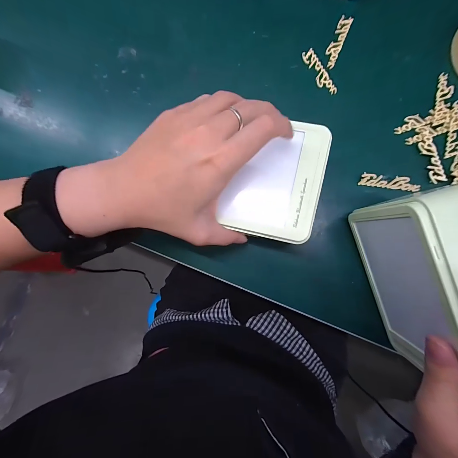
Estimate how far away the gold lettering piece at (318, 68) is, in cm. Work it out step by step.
Opposite edges: (307, 50), (332, 94)
Real size ≈ 5.4 cm
Size in the image = sqrt((332 - 307)^2 + (94 - 50)^2) = 51 px
Focal length ≈ 240 px
Distance = focal length * real size / size in the image = 240 * 5.4 / 51 = 25.4 cm
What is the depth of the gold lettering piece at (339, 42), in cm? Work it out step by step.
Opposite edges: (349, 16), (327, 69)
Real size ≈ 6.0 cm
Size in the image = sqrt((349 - 327)^2 + (69 - 16)^2) = 57 px
Distance = focal length * real size / size in the image = 240 * 6.0 / 57 = 25.3 cm
